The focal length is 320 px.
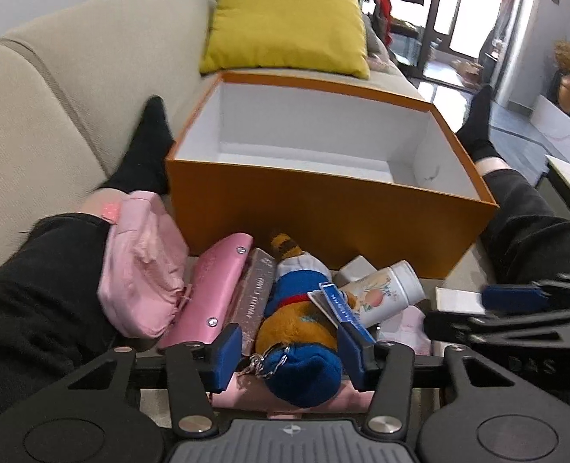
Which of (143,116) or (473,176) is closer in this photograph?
(473,176)

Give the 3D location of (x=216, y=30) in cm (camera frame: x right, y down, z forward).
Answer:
(-18.3, -53.3, 73.9)

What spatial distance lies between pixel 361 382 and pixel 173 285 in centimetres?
16.4

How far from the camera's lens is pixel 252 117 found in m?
0.414

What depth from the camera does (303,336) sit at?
0.168 meters

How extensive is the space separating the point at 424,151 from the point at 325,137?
0.442 feet

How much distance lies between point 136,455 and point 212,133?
0.368m

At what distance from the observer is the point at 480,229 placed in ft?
0.849

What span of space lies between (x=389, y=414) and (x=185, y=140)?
25.4cm

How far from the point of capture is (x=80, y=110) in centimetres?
32.6

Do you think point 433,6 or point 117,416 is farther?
point 433,6

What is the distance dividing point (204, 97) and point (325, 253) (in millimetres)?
204

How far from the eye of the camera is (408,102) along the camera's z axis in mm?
382

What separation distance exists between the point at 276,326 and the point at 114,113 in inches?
15.13

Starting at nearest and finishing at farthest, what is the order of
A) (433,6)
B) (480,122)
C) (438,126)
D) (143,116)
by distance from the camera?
(438,126) < (143,116) < (480,122) < (433,6)

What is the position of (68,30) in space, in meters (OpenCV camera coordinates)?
(-0.284, -0.271, 0.300)

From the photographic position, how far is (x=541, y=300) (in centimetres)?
16.3

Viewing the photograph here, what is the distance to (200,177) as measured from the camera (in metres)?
0.230

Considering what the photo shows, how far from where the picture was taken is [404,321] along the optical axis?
220 mm

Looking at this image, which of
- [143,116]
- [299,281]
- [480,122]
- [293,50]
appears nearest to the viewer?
[299,281]

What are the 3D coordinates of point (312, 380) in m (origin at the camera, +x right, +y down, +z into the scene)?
(0.014, 0.076, 0.156)

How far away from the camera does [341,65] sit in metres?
0.727

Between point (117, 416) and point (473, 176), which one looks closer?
point (117, 416)
